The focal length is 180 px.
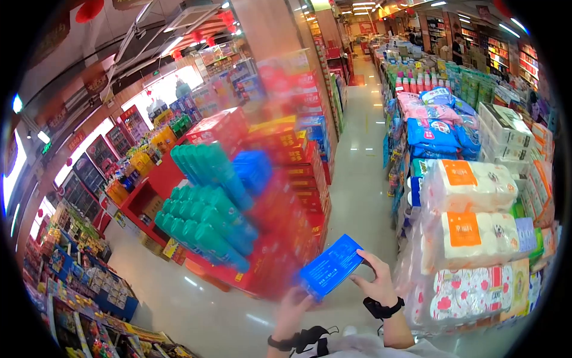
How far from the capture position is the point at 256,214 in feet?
2.30

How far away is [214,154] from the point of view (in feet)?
1.79

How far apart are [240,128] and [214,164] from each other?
0.63m

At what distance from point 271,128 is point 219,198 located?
26.07 inches

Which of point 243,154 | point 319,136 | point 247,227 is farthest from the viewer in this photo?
point 319,136

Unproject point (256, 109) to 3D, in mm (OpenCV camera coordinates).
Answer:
(-275, -642, 1619)

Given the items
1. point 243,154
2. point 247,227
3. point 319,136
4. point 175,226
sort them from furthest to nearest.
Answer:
point 319,136 > point 243,154 > point 247,227 > point 175,226

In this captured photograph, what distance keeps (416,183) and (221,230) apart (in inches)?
36.38

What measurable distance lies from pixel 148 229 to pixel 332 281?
260.0 centimetres

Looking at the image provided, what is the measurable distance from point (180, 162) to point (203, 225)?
356 mm

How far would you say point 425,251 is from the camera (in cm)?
49.3

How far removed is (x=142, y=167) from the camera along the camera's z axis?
1.72 metres

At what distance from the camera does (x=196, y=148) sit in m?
0.58

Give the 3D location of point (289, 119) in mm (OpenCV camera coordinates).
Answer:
(20, -383, 1149)

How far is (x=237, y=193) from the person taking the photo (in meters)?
0.63

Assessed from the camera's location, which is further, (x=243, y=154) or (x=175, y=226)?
(x=243, y=154)

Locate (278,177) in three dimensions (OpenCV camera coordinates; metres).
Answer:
(-0.034, -0.005, 0.808)

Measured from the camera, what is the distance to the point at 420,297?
425 millimetres

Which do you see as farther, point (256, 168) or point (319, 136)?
point (319, 136)

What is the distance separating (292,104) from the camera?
1.60 m

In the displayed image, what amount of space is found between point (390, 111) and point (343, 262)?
183.4 centimetres

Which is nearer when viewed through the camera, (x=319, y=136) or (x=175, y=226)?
(x=175, y=226)

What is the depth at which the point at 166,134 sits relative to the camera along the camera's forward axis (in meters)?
2.02
